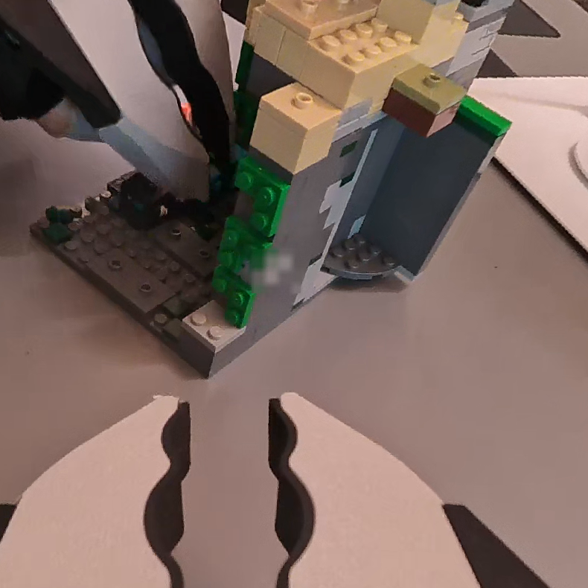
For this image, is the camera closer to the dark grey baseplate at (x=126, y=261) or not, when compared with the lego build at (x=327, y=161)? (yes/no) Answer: no
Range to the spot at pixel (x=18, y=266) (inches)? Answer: 8.8 inches, roughly.
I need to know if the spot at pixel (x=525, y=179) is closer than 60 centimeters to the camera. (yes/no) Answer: yes
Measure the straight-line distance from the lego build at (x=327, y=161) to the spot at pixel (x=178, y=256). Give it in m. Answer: They're about 0.081 meters apart.
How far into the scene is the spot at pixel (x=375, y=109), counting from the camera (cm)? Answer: Around 19.4 centimeters.
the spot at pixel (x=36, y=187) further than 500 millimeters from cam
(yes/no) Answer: no
